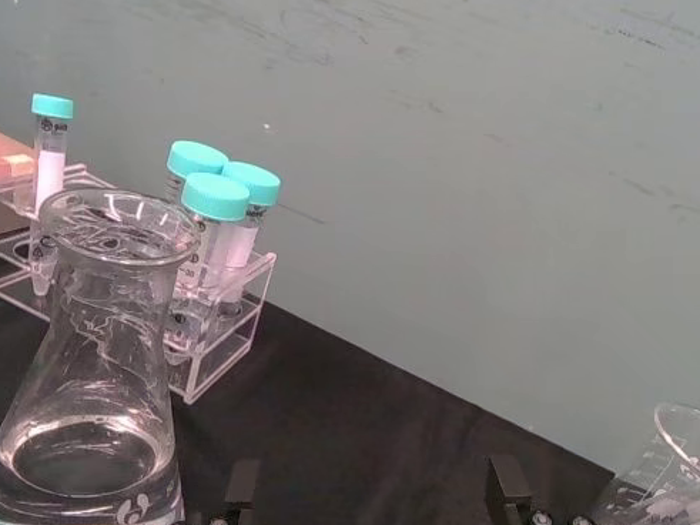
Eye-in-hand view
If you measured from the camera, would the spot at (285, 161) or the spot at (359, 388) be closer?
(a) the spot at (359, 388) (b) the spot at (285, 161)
(a) the spot at (359, 388)
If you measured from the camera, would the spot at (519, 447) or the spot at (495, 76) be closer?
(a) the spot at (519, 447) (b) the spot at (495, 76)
(a) the spot at (519, 447)
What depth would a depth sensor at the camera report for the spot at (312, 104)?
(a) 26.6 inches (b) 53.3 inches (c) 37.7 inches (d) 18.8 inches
(a) 26.6 inches
